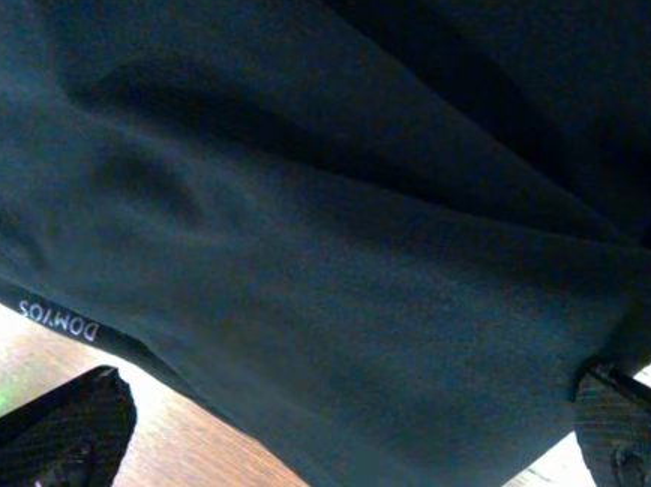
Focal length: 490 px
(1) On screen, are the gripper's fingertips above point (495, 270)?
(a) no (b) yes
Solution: (a)
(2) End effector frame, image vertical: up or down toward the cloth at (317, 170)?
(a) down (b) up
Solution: (b)
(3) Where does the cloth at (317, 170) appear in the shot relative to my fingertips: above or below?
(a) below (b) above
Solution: (b)
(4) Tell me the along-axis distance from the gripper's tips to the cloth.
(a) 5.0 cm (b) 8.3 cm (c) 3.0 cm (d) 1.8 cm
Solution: (c)
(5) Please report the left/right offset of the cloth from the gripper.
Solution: left: 0.7 cm
